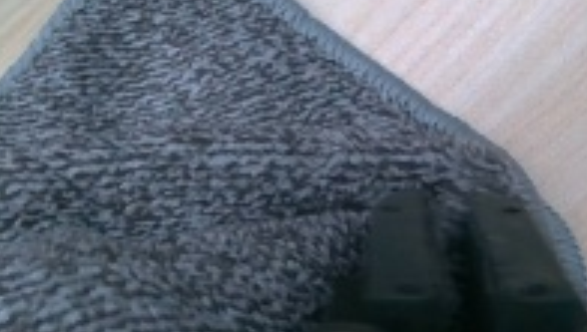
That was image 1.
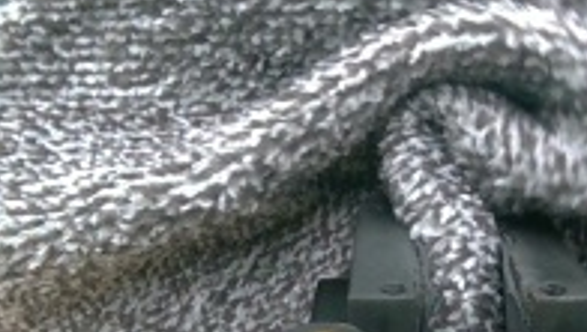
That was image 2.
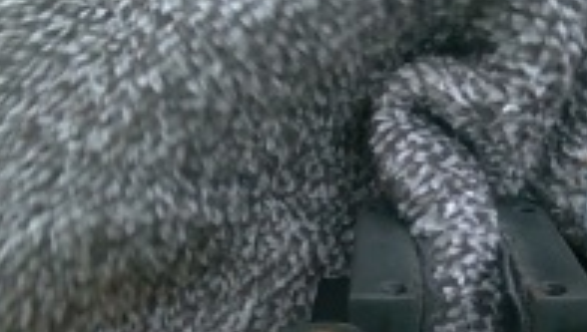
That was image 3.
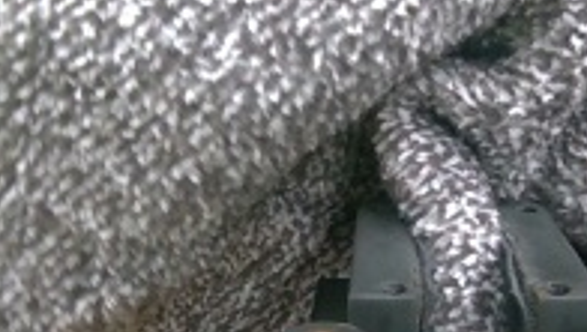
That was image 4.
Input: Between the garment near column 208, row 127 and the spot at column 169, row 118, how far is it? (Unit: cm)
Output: 0.6 cm
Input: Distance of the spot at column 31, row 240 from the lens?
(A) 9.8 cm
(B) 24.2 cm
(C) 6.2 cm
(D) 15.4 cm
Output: A
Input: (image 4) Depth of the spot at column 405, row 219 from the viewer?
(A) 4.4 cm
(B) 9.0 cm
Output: B
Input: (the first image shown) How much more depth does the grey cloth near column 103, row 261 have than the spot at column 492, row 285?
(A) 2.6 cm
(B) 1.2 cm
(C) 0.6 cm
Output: A
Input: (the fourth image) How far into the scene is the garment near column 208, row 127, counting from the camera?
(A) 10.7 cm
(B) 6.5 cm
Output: A
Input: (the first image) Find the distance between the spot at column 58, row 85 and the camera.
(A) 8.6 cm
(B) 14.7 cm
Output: B
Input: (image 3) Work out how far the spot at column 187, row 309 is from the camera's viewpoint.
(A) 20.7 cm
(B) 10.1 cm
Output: B
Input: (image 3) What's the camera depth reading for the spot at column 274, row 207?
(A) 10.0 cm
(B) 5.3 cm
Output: A
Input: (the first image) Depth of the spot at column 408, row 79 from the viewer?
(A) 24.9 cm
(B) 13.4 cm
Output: B
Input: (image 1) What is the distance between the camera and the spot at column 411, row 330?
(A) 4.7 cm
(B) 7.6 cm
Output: B
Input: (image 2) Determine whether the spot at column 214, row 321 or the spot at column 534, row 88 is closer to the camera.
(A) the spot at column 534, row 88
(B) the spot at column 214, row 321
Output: A
